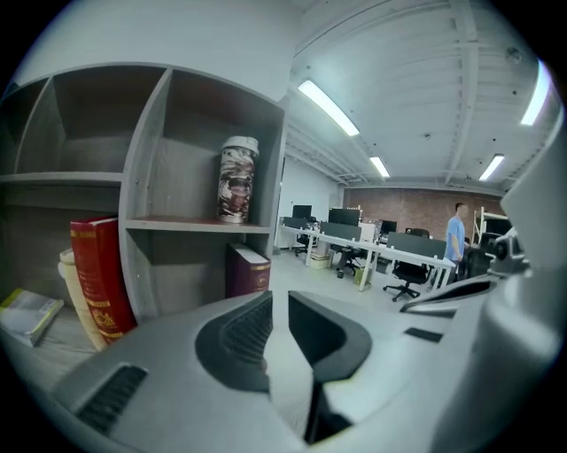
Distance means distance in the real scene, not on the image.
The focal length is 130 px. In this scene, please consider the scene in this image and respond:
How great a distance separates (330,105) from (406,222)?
4.015 m

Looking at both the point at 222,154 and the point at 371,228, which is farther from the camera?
the point at 371,228

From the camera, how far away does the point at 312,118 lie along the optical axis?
6.279 ft

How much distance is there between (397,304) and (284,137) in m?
2.332

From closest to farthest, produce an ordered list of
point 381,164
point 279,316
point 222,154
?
point 222,154 → point 279,316 → point 381,164

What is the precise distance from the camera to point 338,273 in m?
2.200

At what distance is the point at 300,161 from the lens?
344.1 cm

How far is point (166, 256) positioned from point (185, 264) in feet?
0.163

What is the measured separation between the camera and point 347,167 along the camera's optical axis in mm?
3475

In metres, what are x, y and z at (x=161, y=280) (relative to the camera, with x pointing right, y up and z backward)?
(-0.297, -0.133, -0.251)

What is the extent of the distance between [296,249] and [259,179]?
10.199ft

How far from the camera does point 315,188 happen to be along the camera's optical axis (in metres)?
3.898

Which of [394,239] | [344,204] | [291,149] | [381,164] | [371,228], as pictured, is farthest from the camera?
[344,204]

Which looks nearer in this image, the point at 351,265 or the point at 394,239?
the point at 394,239

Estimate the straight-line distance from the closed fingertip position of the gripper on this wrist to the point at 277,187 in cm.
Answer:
19.8

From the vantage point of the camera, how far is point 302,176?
3592mm

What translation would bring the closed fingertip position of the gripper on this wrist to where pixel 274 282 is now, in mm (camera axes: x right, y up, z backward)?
(-120, -781, -1774)

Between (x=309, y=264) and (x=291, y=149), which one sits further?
(x=291, y=149)

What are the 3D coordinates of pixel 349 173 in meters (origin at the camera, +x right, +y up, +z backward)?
(2.095, 1.632, -3.728)

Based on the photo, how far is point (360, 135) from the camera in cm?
213.7

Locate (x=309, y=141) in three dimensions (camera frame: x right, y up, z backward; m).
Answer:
(0.601, 1.847, -2.571)

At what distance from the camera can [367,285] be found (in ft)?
6.361

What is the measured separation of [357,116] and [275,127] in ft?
8.033

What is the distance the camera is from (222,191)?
10.08 inches

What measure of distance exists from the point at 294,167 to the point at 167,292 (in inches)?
144.48

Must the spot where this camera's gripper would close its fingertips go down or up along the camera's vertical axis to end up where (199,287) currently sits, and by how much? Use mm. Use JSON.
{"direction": "down", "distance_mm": 115}

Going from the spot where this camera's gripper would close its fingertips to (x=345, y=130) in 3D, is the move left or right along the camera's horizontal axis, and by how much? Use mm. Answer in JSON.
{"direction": "right", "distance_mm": 936}
